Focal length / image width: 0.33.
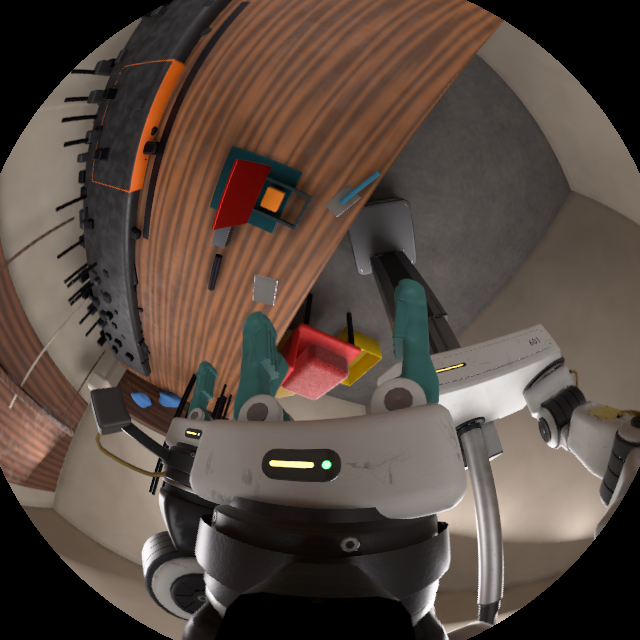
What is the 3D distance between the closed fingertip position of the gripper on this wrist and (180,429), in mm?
145

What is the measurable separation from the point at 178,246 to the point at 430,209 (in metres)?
1.524

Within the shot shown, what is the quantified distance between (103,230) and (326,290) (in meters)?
1.553

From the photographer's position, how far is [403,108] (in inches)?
12.58

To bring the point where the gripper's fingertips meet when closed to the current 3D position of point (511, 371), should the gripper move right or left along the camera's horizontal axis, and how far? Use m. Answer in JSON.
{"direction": "right", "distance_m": 0.307}

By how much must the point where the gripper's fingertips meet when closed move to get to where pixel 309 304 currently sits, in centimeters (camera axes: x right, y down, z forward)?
(-8.7, -11.3, 149.4)

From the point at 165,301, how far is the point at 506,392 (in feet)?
3.808

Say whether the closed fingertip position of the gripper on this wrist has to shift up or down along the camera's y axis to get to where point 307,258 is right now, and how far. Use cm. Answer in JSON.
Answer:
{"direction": "up", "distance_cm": 18.2}

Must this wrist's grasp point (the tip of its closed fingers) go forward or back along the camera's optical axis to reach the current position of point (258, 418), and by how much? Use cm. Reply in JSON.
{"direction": "back", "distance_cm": 5.4}

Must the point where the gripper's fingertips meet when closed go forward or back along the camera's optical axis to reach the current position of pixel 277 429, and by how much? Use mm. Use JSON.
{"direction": "back", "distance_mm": 74}

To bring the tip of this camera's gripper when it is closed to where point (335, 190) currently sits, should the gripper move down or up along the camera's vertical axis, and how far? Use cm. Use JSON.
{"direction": "up", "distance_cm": 34.0}

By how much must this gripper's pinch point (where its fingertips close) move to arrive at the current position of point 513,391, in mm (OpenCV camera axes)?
(381, 149, 159)

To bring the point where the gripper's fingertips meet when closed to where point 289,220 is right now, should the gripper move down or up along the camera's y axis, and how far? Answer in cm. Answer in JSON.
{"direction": "up", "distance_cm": 27.7}

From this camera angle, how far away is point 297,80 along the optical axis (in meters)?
0.285

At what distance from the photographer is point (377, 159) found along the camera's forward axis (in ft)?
1.404

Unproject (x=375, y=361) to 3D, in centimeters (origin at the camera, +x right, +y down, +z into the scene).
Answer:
(53.2, 39.8, 196.1)

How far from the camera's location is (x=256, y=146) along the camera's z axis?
1.353 ft

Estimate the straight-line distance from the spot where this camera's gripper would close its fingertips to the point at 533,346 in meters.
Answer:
0.402

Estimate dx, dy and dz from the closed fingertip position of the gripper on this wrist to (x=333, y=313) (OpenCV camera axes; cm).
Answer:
(11.3, -5.1, 174.6)

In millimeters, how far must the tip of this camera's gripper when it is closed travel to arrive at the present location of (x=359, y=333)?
1896
